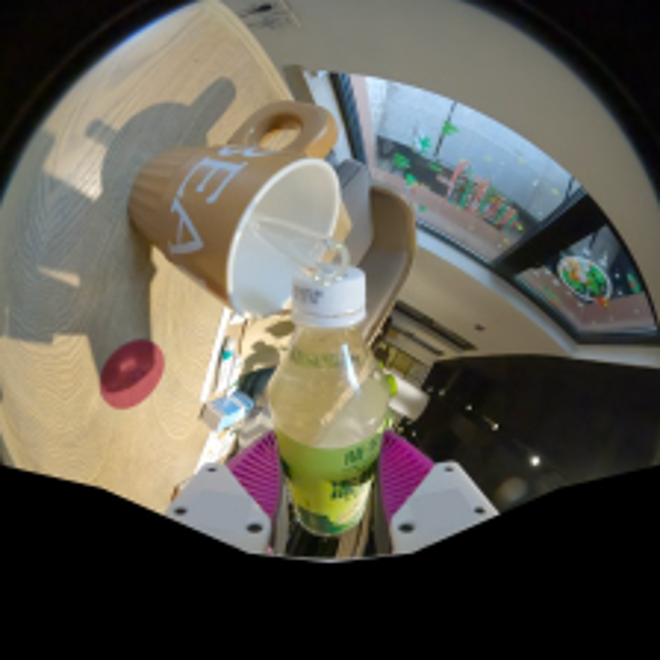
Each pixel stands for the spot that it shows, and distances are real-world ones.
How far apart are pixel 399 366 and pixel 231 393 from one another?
618.0 centimetres

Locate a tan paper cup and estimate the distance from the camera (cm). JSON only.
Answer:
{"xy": [243, 201], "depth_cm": 8.1}

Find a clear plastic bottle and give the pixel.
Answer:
[331,399]

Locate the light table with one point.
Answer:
[104,266]

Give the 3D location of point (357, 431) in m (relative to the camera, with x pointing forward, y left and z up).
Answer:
(0.097, -0.011, -0.041)

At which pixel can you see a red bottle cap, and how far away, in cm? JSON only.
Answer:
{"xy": [131, 372], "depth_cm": 19.3}

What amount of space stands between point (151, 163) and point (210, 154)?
0.229 ft

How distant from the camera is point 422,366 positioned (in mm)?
6208

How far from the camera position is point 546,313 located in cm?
134.8

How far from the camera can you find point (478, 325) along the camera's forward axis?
243.1cm

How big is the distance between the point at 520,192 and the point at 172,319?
3.885 ft

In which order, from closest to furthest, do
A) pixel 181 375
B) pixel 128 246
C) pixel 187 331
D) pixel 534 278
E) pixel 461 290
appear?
pixel 128 246 → pixel 187 331 → pixel 181 375 → pixel 534 278 → pixel 461 290

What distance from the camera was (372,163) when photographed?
46.45 inches

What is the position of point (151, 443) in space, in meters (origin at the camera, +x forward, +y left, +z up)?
(0.276, 0.262, -0.168)

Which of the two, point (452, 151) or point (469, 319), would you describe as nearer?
point (452, 151)

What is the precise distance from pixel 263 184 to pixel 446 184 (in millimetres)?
1267

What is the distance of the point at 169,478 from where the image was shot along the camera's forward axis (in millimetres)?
364

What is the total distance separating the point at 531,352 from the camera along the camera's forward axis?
1.963 m

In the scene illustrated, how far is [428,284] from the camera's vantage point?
2.281 m

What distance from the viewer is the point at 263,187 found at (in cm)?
8.0

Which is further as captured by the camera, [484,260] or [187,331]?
[484,260]
